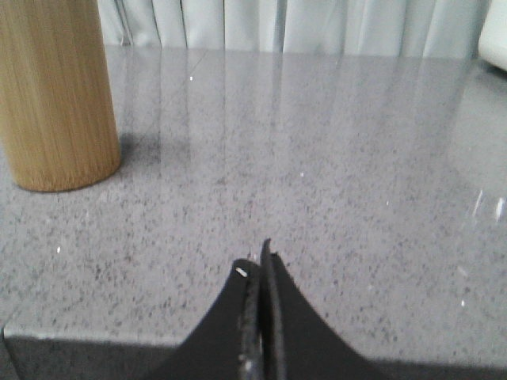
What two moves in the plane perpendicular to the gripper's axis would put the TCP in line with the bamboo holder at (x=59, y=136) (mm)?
134 mm to the left, then 6 mm up

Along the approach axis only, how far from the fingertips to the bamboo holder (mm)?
160 mm

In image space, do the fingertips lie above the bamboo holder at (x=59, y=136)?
no

